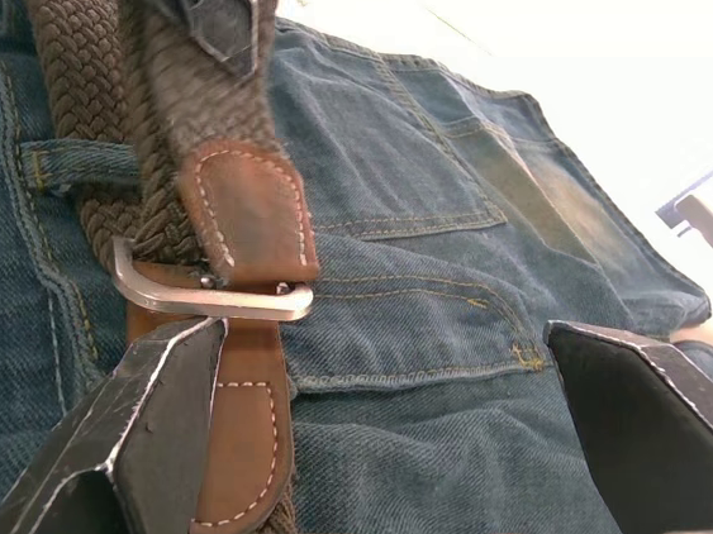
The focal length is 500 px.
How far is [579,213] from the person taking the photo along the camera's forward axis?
40.5 cm

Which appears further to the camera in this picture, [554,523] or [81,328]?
[554,523]

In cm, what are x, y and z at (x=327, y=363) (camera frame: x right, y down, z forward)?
(-0.8, 2.8, 14.2)

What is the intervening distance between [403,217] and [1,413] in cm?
16.4

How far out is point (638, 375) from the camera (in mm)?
74

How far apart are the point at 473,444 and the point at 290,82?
0.564ft

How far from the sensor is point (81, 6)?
0.144 metres

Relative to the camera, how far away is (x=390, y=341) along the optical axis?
16.4 centimetres

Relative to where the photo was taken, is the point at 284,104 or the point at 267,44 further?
the point at 284,104

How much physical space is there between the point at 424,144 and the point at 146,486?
248 mm

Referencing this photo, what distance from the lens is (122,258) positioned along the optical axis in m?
0.113

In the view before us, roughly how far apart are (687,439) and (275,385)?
0.250 feet

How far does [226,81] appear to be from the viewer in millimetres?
131

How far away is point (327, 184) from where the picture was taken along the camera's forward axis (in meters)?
0.201

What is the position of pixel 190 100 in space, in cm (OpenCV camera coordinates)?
(-4.2, -4.2, 12.6)

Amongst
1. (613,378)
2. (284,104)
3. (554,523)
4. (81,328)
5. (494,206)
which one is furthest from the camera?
(494,206)

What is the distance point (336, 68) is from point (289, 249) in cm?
18.6

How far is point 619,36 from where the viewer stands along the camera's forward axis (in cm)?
75.9

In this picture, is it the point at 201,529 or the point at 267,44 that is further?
the point at 267,44

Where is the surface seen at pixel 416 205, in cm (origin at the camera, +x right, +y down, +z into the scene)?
(2.8, -2.9, 23.6)

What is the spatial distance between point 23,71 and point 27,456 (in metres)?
0.111

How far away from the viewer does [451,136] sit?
323 mm

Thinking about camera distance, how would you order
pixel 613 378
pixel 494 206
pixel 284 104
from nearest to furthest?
pixel 613 378 → pixel 284 104 → pixel 494 206
